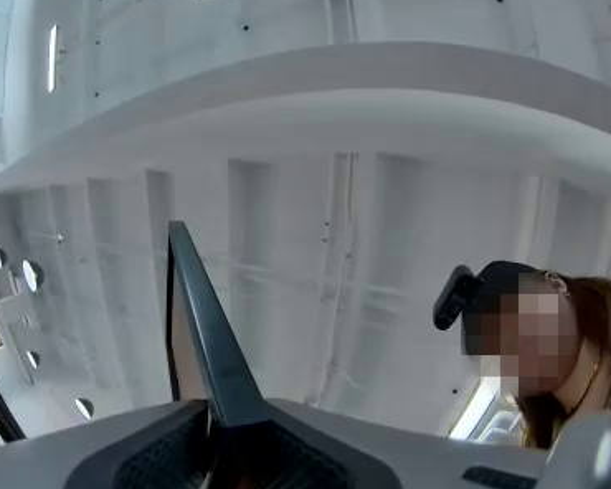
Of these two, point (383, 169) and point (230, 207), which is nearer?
point (383, 169)

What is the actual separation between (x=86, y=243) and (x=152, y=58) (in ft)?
10.948

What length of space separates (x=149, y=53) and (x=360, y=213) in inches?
144.21

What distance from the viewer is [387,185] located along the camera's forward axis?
236.9cm

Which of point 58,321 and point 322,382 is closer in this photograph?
point 322,382

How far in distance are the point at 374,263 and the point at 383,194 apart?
25.64 inches

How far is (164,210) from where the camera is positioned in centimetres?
326.0

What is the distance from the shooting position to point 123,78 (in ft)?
9.667

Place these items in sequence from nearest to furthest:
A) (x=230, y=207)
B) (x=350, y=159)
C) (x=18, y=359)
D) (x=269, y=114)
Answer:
(x=269, y=114)
(x=350, y=159)
(x=230, y=207)
(x=18, y=359)

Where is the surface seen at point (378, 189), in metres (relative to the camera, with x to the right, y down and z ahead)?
(0.680, -0.506, 2.393)

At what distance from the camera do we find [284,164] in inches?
104.48

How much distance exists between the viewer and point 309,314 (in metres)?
2.826

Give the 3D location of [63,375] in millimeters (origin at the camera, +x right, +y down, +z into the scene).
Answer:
(-6075, 3389, 3924)

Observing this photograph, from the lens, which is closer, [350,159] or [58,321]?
[350,159]

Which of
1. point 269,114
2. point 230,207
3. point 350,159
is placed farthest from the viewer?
point 230,207

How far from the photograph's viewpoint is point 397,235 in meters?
2.425

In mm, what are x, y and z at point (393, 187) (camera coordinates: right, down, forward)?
(809, -517, 2362)

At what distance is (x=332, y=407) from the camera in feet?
9.533

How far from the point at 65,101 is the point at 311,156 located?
455.5 centimetres

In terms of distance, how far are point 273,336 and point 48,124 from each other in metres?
5.422

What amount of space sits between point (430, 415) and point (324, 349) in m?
1.513

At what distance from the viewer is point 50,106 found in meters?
2.793

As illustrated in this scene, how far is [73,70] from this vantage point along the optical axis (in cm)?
283.3
